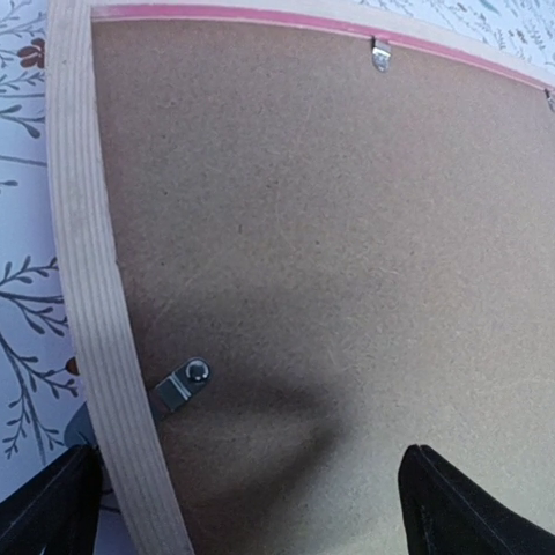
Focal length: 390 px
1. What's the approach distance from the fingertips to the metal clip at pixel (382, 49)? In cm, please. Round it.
~12 cm
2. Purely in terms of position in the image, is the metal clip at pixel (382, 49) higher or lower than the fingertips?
higher
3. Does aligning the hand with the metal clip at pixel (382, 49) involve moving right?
yes
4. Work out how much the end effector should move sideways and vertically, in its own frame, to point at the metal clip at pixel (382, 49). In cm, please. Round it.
right 6 cm, up 11 cm
